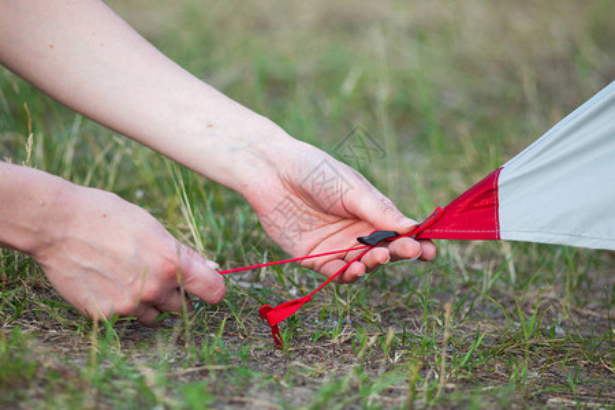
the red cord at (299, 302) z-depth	32.3 in.
